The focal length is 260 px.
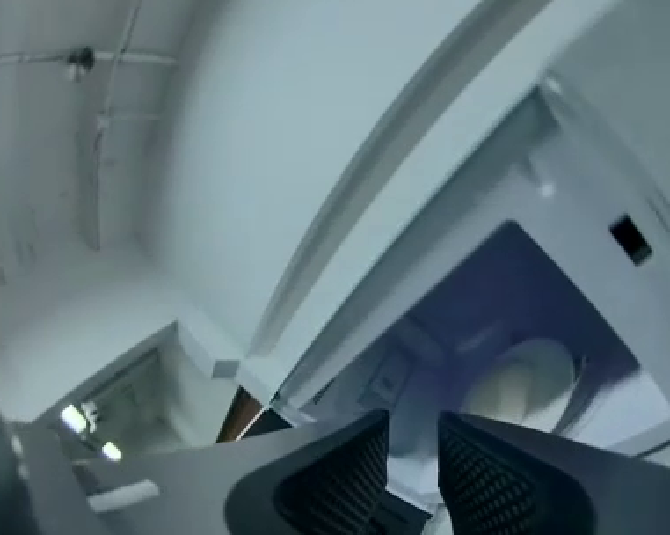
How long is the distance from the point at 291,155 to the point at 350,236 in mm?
508

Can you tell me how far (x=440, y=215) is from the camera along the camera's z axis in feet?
0.35

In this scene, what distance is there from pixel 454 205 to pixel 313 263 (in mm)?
1544

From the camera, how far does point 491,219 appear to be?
95 millimetres

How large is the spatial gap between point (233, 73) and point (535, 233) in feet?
5.87

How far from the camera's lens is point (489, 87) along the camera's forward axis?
2.788 ft

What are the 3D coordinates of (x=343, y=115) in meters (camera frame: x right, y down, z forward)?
(0.009, -0.660, 1.102)

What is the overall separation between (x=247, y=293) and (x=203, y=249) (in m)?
0.49

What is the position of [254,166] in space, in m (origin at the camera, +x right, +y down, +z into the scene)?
(-0.457, -0.546, 1.470)

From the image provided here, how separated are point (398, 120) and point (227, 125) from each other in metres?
0.98

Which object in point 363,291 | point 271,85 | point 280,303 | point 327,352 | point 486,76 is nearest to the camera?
point 363,291

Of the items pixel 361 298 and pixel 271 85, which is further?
pixel 271 85

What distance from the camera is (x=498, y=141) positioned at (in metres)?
0.08

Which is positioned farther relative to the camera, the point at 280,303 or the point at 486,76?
the point at 280,303

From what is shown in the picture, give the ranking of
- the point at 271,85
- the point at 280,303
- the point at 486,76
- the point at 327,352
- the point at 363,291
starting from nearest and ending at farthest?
the point at 363,291 → the point at 327,352 → the point at 486,76 → the point at 271,85 → the point at 280,303

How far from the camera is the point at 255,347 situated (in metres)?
2.21

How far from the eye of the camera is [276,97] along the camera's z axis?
1255mm

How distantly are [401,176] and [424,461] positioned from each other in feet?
3.76

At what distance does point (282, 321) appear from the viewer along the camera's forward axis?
6.522 ft

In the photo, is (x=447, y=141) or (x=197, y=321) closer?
(x=447, y=141)

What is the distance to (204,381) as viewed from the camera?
9.956 ft

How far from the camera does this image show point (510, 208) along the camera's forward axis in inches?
3.46

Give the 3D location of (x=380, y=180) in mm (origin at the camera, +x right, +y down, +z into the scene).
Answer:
(205, -421, 1245)
